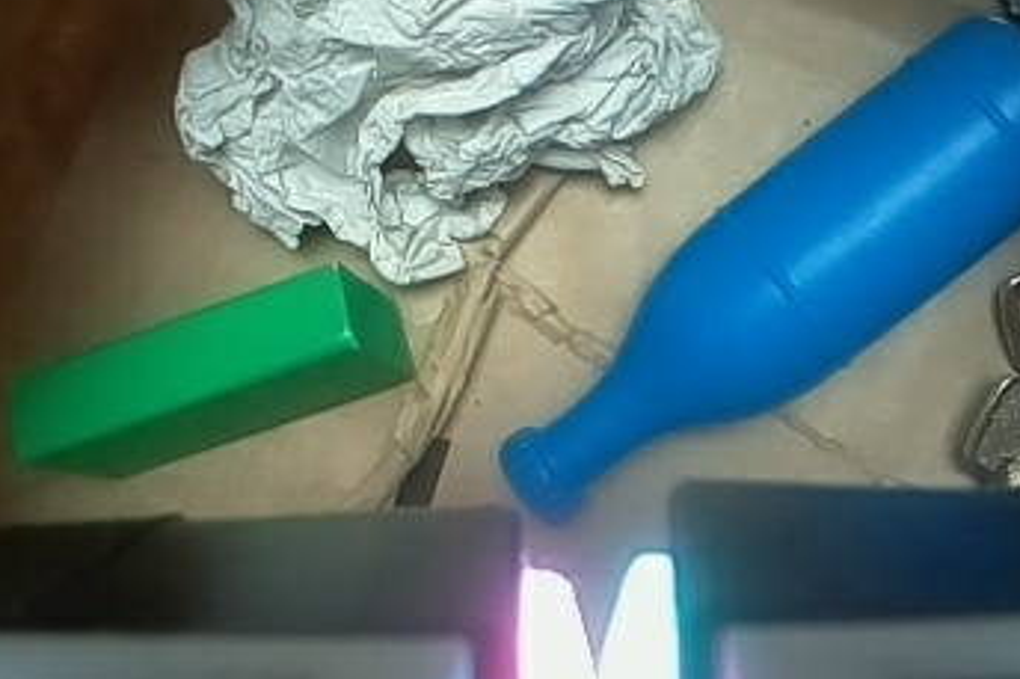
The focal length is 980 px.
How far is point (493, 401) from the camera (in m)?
0.18
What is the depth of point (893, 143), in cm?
15.8
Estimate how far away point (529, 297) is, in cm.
18.4
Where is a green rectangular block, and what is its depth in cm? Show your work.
Position in the image: (209, 375)
Opposite edges: (9, 446), (399, 313)
Size in the image = sqrt((399 - 9)^2 + (446 - 313)^2) = 412 px
True size: about 6.8 cm
Depth = focal length * true size / size in the image = 980 * 6.8 / 412 = 16.2 cm
